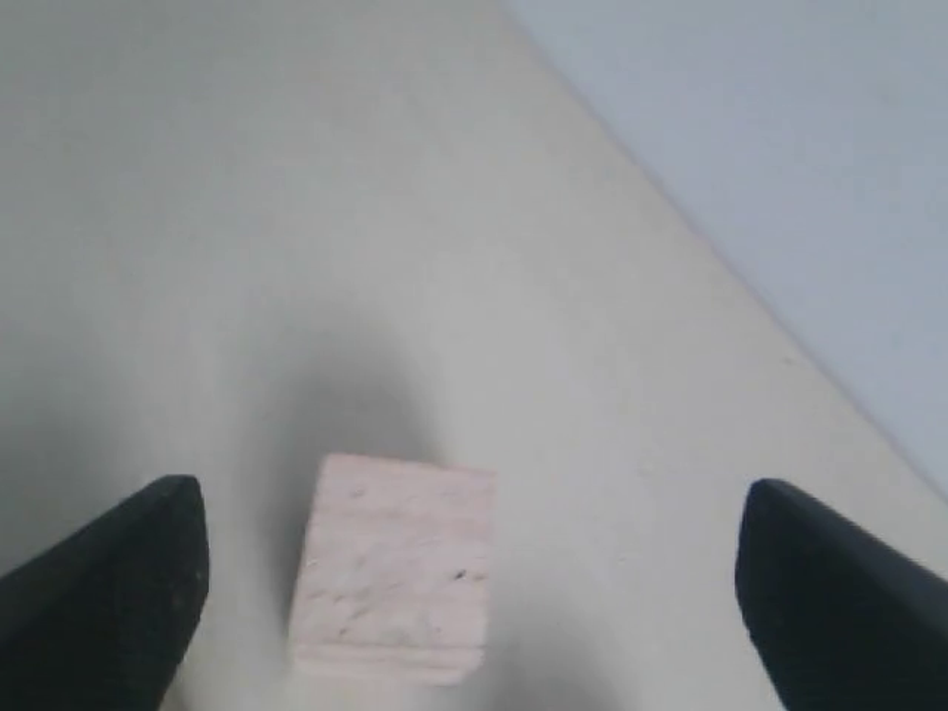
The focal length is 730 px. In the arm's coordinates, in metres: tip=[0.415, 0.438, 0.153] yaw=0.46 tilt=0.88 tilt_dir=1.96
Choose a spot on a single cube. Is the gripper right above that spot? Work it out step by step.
Single cube: pixel (393, 585)
Going straight down, the gripper lands at: (425, 626)
Error right in the image ≈ -0.011 m
Error up in the image ≈ 0.011 m
Image right, in the arm's axes = (cos(yaw), sin(yaw)) = (cos(0.46), sin(0.46)) = (0.896, 0.444)
Image up, in the arm's axes = (-sin(yaw), cos(yaw)) = (-0.444, 0.896)
Move = error right × image right + error up × image up = -0.011 × (0.896, 0.444) + 0.011 × (-0.444, 0.896) = (-0.015, 0.005) m
Target = tip + move = (0.415, 0.438) + (-0.015, 0.005) = (0.400, 0.443) m
Distance to move = √((-0.015)² + 0.005²) = 0.016 m
Lined up (within 0.02 m)? 0.016 < 0.02, so yes
